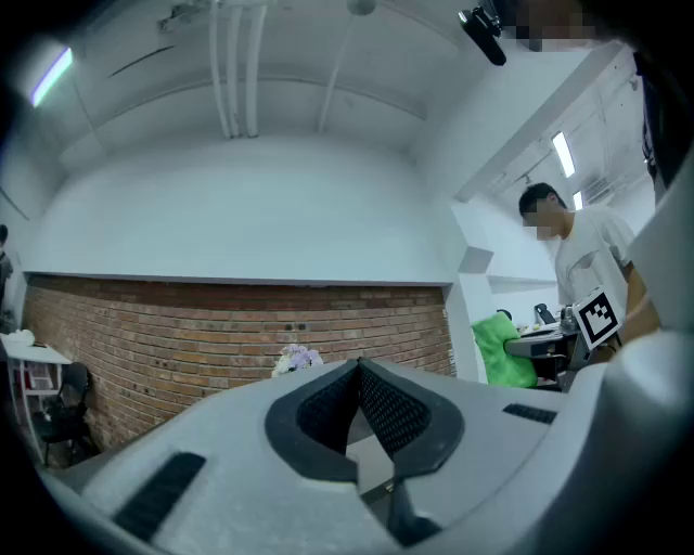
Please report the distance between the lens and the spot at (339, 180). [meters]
Estimated at 1.129 m.
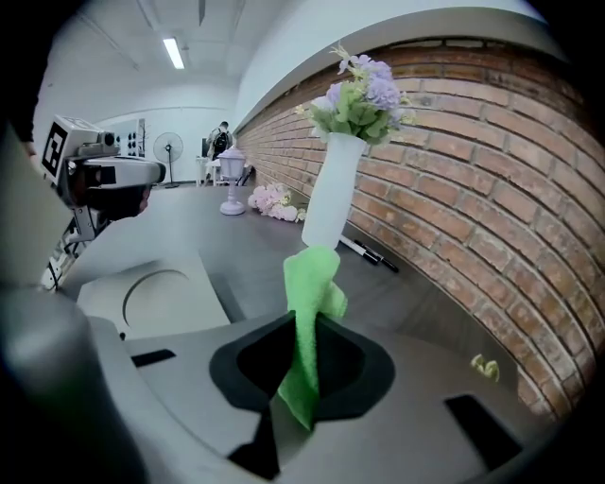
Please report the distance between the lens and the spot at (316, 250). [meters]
Estimated at 0.120 m.
